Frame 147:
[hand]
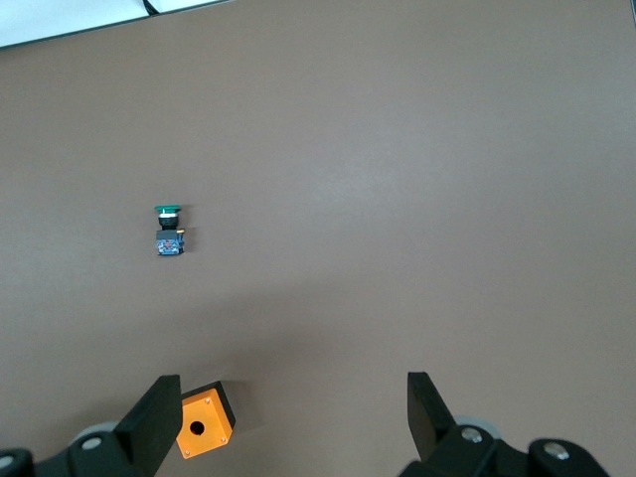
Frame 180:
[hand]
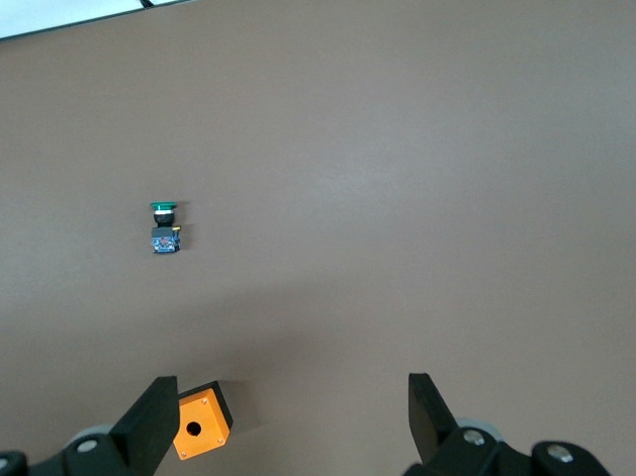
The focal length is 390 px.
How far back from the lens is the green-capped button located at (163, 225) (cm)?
60.4 cm
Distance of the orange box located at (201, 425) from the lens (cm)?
57.6 cm
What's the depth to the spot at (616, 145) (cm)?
62.6 cm
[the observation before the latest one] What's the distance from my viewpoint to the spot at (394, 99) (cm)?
62.2 cm
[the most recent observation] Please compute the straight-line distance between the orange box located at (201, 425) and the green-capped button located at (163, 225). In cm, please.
30.5 cm
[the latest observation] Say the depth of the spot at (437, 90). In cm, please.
62.0 cm
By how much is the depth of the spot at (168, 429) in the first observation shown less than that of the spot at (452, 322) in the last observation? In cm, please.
50.3 cm
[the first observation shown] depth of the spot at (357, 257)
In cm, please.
63.4 cm
